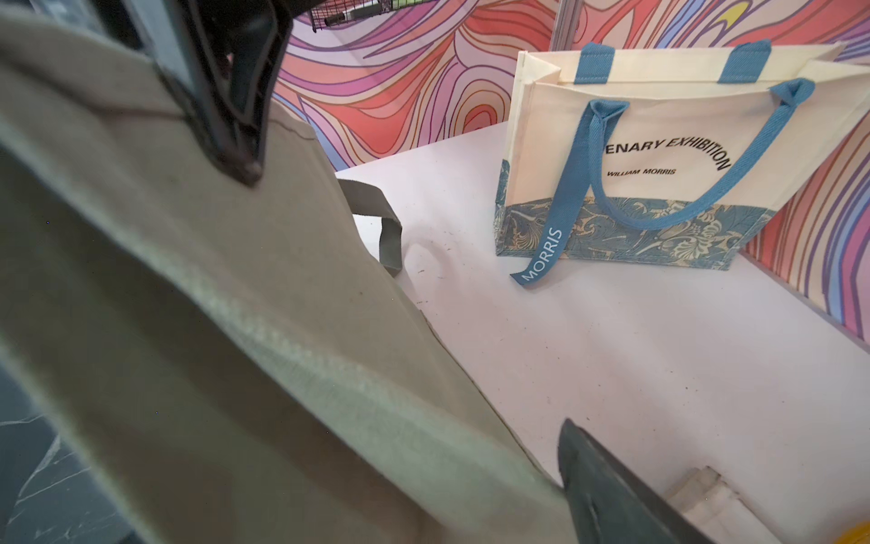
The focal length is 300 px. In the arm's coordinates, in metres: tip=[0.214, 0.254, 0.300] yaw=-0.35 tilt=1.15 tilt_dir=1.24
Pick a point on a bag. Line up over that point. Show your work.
Bag: pixel (663, 146)
Going straight down, the gripper lands at: (431, 511)
Gap right in the picture ≈ 0.286 m
Gap up in the picture ≈ 0.322 m
Picture right, in the arm's axes = (cos(yaw), sin(yaw)) = (cos(-0.35), sin(-0.35)) = (0.939, -0.343)
Picture up, in the arm's axes = (-sin(yaw), cos(yaw)) = (0.343, 0.939)
Move = gap right * picture right + gap up * picture up = 0.286 * (0.939, -0.343) + 0.322 * (0.343, 0.939) = (0.379, 0.204) m
Goal = tip + move = (0.214, 0.254) + (0.379, 0.204) = (0.593, 0.458) m
Length of the move = sqrt(0.379^2 + 0.204^2) = 0.430 m
Lined up already (within 0.02 m)? 0.430 >= 0.02, so no
